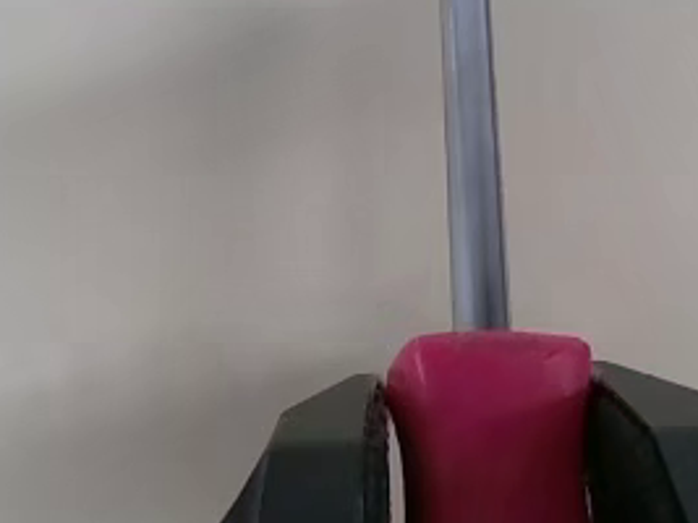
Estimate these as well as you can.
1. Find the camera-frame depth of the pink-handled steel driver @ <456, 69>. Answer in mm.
Maybe 109mm.
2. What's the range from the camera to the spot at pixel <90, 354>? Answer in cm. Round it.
The spot at pixel <90, 354> sits about 14cm away.
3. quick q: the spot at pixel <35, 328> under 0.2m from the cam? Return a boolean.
true
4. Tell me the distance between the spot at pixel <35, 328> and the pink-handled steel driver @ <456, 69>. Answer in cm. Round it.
That's roughly 7cm.
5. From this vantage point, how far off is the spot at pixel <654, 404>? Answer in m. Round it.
That's 0.08m.
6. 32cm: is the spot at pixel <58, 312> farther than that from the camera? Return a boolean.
false
